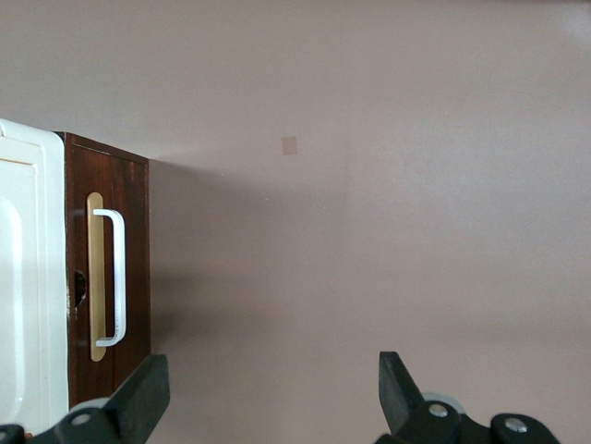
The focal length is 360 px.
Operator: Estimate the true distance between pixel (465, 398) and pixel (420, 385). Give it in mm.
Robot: ~81 millimetres
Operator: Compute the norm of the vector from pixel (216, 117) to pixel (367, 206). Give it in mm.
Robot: ~283 millimetres
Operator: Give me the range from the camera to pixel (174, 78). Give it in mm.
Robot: ~568 millimetres
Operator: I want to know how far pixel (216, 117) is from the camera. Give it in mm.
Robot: ~572 millimetres
